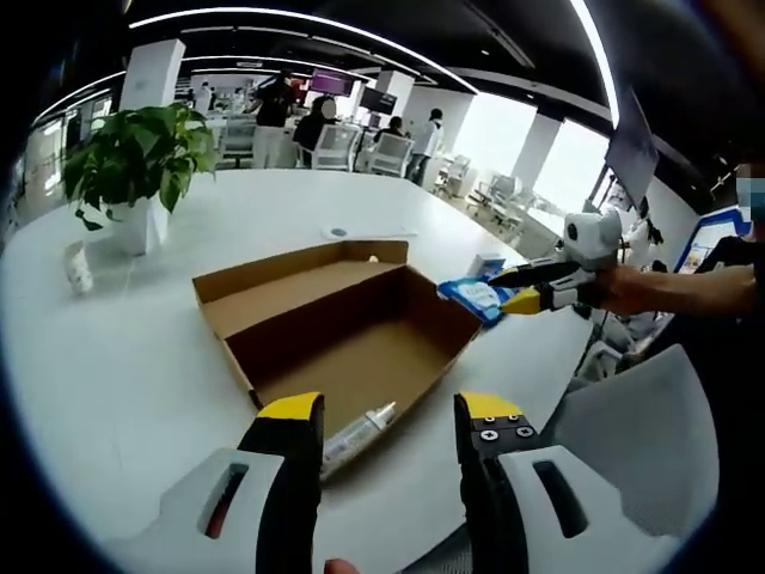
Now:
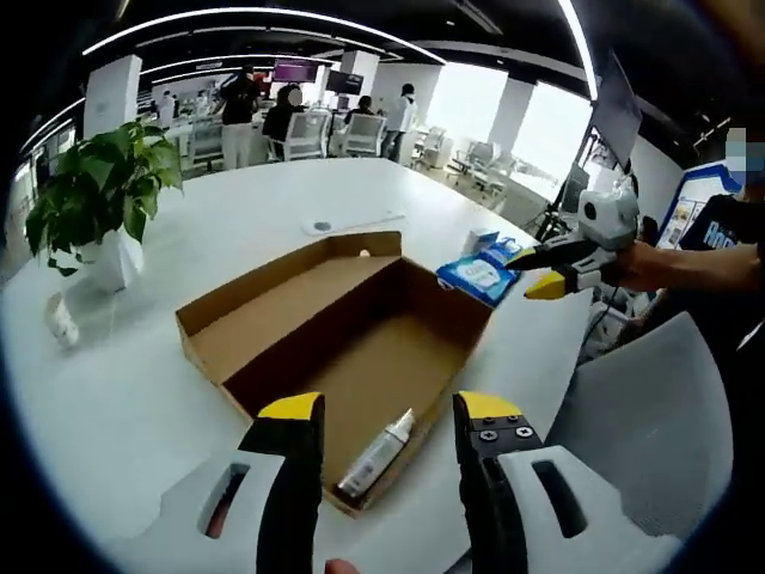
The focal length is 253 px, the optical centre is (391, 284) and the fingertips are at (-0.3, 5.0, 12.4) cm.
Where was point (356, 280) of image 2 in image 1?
[361, 277]
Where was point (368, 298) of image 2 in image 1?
[370, 297]
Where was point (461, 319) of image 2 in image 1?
[454, 329]
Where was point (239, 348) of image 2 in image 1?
[247, 315]
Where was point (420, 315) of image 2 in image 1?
[416, 323]
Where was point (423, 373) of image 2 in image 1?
[410, 374]
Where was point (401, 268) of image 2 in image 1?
[403, 274]
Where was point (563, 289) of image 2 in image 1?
[538, 305]
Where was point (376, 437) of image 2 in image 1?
[354, 420]
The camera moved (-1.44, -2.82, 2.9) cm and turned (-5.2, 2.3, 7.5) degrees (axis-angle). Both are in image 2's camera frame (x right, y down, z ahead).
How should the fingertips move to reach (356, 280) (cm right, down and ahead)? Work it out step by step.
Match in image 1: (361, 277)
Lens distortion: small
Without the rotation = (361, 277) rotated by (5.2, -2.3, -7.5) degrees = (348, 259)
Shift in y = 259 - 280 = -21 px
Pixels from centre = 259 - 284 = -25 px
Depth = (focal length * move down - pixels from centre * move ahead) / shift = (253 * (-2.82) - (-25) * 2.9) / (-21) = (-713.46 - (-72.5)) / (-21) = -640.96 / (-21) = 30.5 cm
Right of the camera = (x - centre x) * depth / focal length = (356 - 391) * 30.5 / 253 = -4.2 cm
Down from the camera = (y - centre y) * depth / focal length = (280 - 284) * 30.5 / 253 = -0.5 cm
From the fingertips = (right, down, depth) - fingertips = (-4.2, -0.5, 30.5) - (-0.3, 5.0, 12.4) = (-3.9, -5.5, 18.1) cm
Between the fingers? no
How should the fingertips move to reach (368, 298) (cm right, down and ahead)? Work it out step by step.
Match in image 1: (370, 297)
Lens distortion: small
Without the rotation = (370, 297) rotated by (5.2, -2.3, -7.5) degrees = (360, 277)
Shift in y = 277 - 298 = -21 px
Pixels from centre = 277 - 284 = -7 px
Depth = (focal length * move down - pixels from centre * move ahead) / shift = (253 * (-2.82) - (-7) * 2.9) / (-21) = (-713.46 - (-20.3)) / (-21) = -693.16 / (-21) = 33.0 cm
Right of the camera = (x - centre x) * depth / focal length = (368 - 391) * 33.0 / 253 = -3.0 cm
Down from the camera = (y - centre y) * depth / focal length = (298 - 284) * 33.0 / 253 = 1.8 cm
From the fingertips = (right, down, depth) - fingertips = (-3.0, 1.8, 33.0) - (-0.3, 5.0, 12.4) = (-2.7, -3.2, 20.6) cm
Between the fingers? no
